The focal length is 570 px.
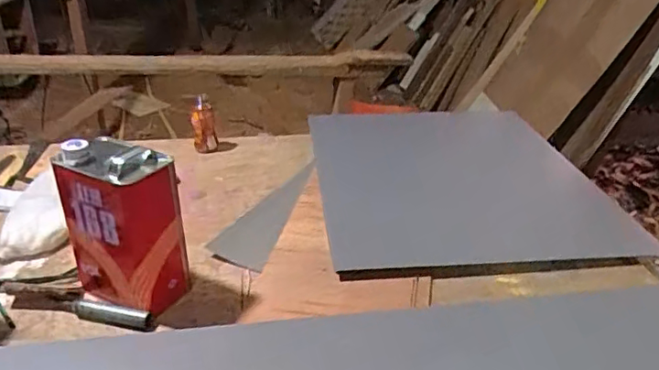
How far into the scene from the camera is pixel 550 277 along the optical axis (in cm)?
98.3

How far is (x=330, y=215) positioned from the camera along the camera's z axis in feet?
6.15

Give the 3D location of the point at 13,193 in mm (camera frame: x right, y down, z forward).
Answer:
(-695, 19, 1249)

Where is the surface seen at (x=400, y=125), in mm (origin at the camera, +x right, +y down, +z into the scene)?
(219, -185, 1754)

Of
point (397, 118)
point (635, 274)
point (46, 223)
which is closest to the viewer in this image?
point (635, 274)

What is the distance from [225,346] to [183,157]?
0.77 m

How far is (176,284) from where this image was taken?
91.6 cm

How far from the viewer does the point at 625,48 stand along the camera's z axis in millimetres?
2474

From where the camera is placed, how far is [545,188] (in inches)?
73.85

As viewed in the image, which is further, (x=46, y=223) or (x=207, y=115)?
(x=207, y=115)

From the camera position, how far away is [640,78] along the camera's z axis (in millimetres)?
2455

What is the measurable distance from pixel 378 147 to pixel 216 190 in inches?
25.35

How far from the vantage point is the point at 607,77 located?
255.0cm

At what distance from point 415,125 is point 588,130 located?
4.103 ft

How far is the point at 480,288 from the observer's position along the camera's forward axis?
0.97 m

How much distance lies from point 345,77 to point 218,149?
1.42m

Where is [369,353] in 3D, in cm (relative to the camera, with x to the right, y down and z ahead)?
(6.0, 25.3, 85.2)

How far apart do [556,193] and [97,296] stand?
4.841ft

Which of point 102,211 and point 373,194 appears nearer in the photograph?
point 102,211

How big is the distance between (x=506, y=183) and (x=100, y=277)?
1.37 meters

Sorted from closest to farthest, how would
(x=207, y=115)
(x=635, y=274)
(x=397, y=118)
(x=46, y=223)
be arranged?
1. (x=635, y=274)
2. (x=46, y=223)
3. (x=207, y=115)
4. (x=397, y=118)

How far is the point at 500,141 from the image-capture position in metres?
1.84

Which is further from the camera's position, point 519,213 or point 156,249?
point 519,213
